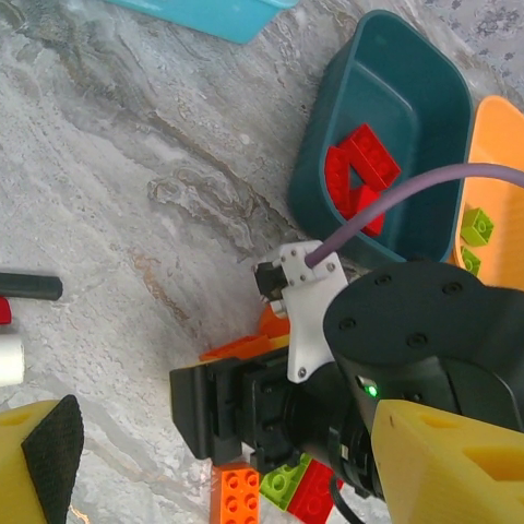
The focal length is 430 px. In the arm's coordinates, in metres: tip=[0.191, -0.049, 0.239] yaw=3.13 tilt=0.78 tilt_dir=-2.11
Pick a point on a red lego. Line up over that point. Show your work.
Red lego: at (371, 161)
Where the gripper would land: (75, 375)
Gap right in the picture ≈ 0.269 m
Gap up in the picture ≈ 0.203 m
Picture right, in the arm's axes = (cos(yaw), sin(yaw)) = (cos(3.13), sin(3.13)) = (-1.000, 0.012)
Picture up, in the arm's axes = (-sin(yaw), cos(yaw)) = (-0.012, -1.000)
Move = gap right * picture right + gap up * picture up = 0.269 * (-1.000, 0.012) + 0.203 * (-0.012, -1.000) = (-0.271, -0.200) m
Target = tip + move = (0.191, -0.049) + (-0.271, -0.200) = (-0.080, -0.249) m
Length of the move = sqrt((-0.271)^2 + (-0.200)^2) = 0.337 m
Lined up already (within 0.02 m)? 0.337 >= 0.02, so no
